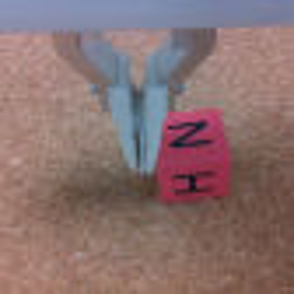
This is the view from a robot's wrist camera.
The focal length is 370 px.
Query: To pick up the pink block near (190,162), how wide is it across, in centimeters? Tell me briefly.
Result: The width of the pink block near (190,162) is 3.2cm.
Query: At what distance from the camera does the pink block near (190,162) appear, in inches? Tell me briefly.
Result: Along the camera's viewing axis, the pink block near (190,162) is 6.6in out.
